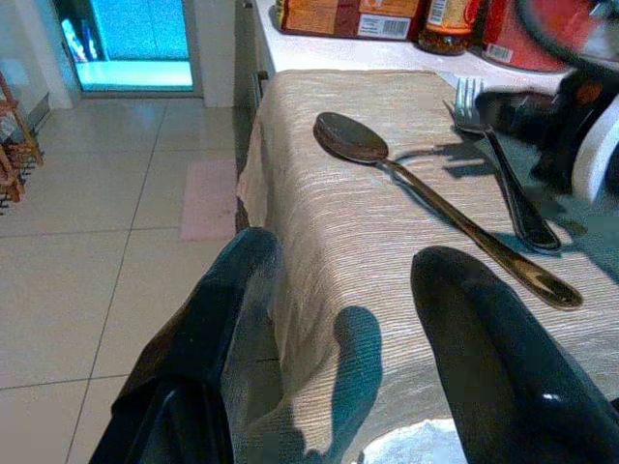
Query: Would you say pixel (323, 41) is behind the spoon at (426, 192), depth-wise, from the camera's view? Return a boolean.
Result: True
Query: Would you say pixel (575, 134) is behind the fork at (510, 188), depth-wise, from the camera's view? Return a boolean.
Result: False
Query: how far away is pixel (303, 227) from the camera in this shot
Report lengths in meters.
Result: About 0.223m.
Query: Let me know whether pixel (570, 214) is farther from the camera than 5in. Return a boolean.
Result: True
